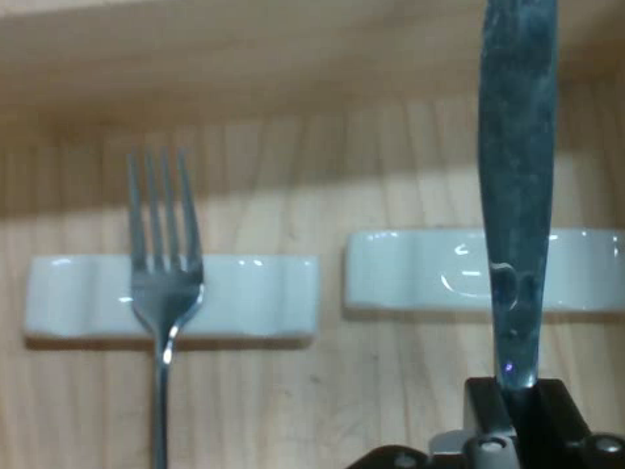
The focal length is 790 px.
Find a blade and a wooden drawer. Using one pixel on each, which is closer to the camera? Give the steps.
Blade: at (519, 29), depth ~ 16.8 cm
Wooden drawer: at (314, 88), depth ~ 33.1 cm
Compare the depths: 16.8 < 33.1
Answer: blade
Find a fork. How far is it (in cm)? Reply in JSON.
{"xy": [168, 285], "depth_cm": 31.5}
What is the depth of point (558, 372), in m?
0.315
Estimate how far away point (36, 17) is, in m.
0.271
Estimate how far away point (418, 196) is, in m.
0.337
